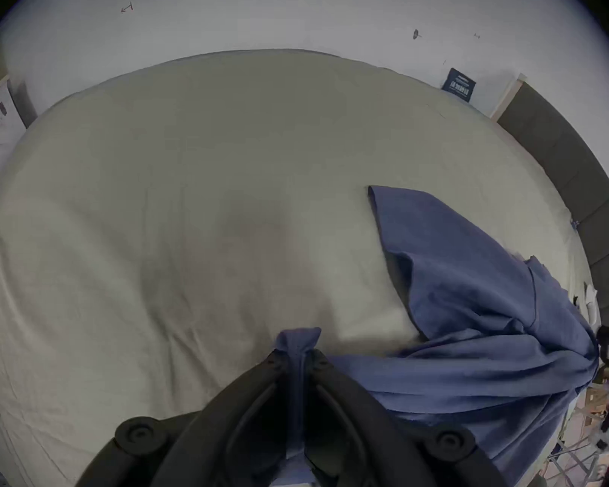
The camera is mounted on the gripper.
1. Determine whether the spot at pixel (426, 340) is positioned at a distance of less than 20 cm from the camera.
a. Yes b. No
a.
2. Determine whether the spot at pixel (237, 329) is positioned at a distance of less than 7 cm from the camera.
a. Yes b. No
b.
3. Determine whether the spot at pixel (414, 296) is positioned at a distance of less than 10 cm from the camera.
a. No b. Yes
a.
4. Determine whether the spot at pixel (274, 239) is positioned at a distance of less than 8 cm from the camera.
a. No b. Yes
a.
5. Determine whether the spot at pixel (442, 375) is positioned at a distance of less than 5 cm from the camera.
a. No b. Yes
a.
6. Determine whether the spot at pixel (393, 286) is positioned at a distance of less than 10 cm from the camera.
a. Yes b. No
b.
